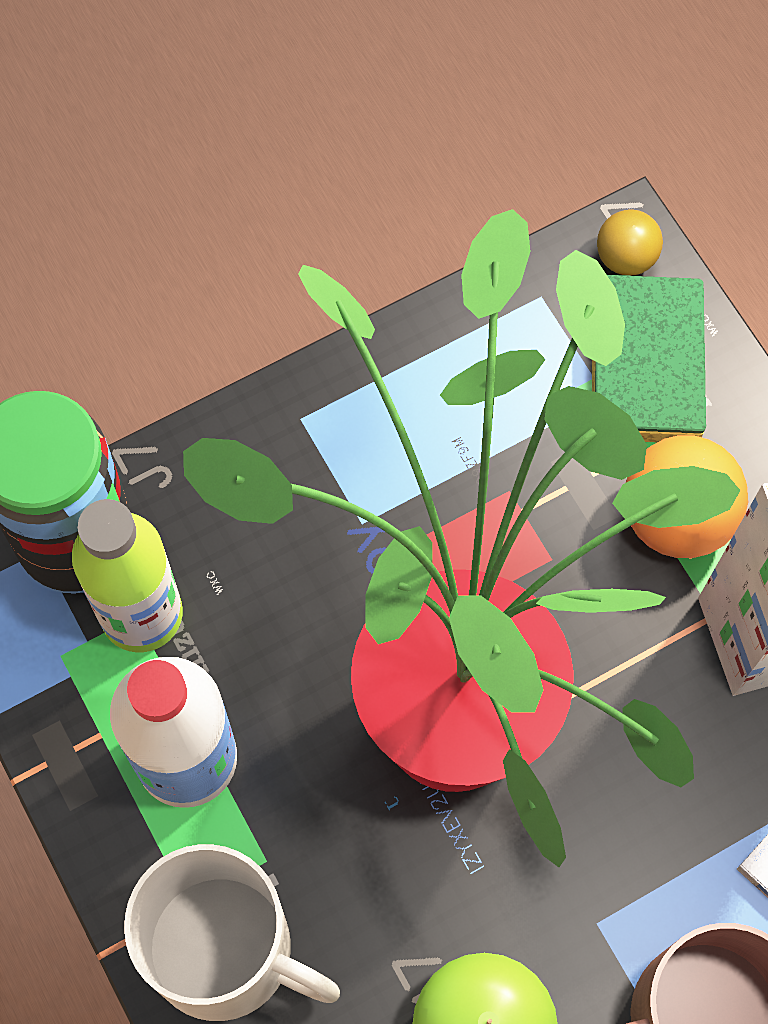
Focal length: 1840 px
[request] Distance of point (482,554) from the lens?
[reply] About 115.3 centimetres from the camera.
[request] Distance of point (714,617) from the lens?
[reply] About 111.7 centimetres from the camera.
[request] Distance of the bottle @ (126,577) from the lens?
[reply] About 101.2 centimetres from the camera.
